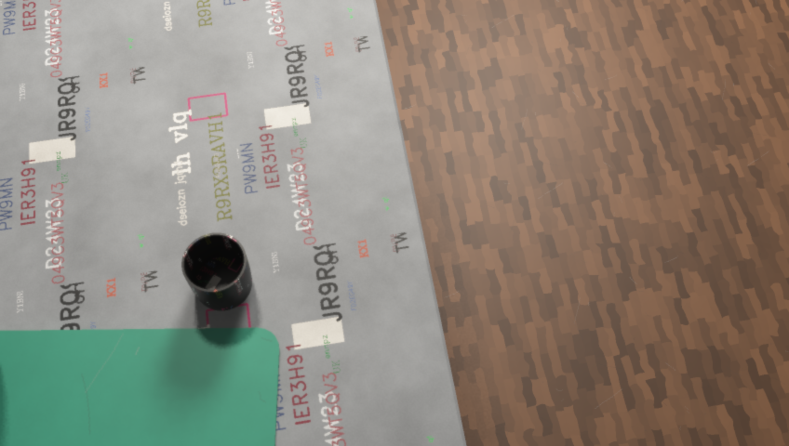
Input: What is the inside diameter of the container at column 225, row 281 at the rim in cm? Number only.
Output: 3.9
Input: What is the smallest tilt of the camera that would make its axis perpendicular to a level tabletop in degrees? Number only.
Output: 27
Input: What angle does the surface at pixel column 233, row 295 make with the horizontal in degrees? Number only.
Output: 88
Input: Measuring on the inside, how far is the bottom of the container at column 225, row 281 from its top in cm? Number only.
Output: 3.2
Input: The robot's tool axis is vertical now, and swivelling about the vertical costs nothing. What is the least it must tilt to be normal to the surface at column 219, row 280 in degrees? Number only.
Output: 0
